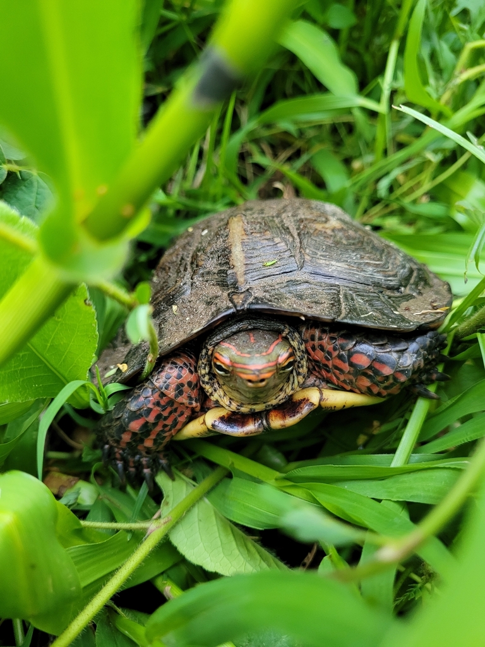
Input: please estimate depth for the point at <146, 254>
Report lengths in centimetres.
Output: 32.6
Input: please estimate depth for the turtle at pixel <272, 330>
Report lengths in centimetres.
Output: 23.9
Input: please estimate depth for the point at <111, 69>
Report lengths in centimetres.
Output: 11.3
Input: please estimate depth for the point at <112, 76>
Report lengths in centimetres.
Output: 11.4
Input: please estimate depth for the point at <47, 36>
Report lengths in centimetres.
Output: 11.4
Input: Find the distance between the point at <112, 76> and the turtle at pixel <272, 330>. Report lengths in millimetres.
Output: 140
